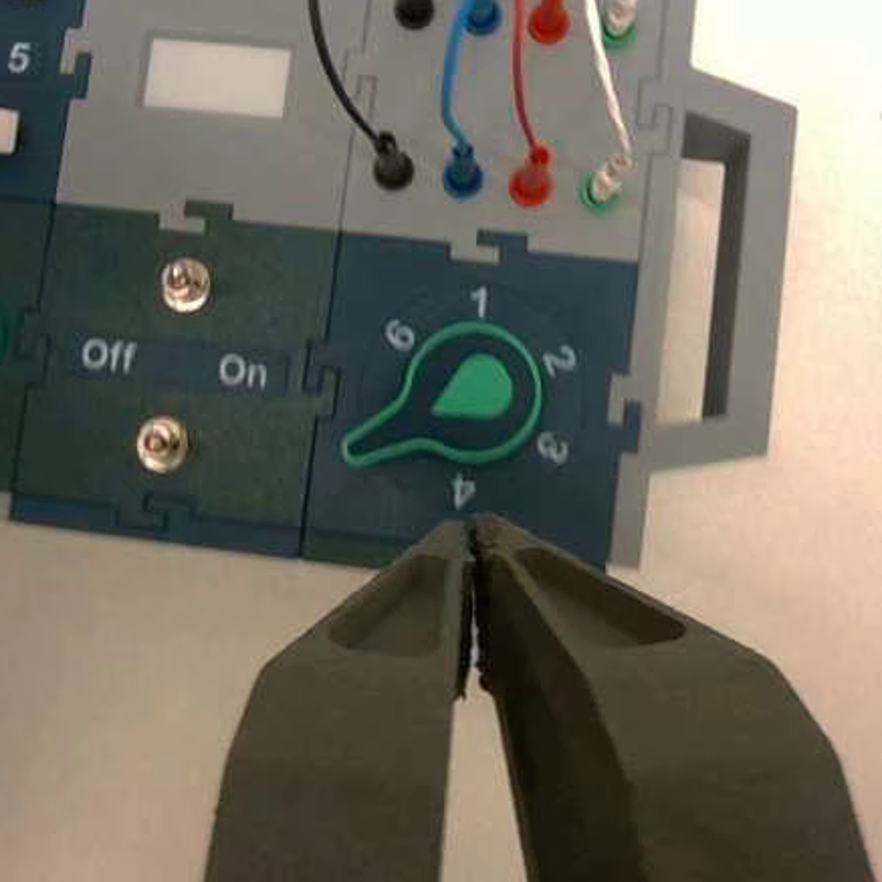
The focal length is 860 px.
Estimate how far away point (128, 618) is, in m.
0.36
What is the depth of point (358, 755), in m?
0.07
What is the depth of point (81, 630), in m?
0.36
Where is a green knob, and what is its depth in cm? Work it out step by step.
Pixel: (461, 400)
Edges: (441, 330), (443, 457)
Size in the image = sqrt((443 - 441)^2 + (457 - 330)^2) = 127 px
Physical size ≈ 3.8 cm
Distance = focal length * physical size / size in the image = 860 * 3.8 / 127 = 25.7 cm
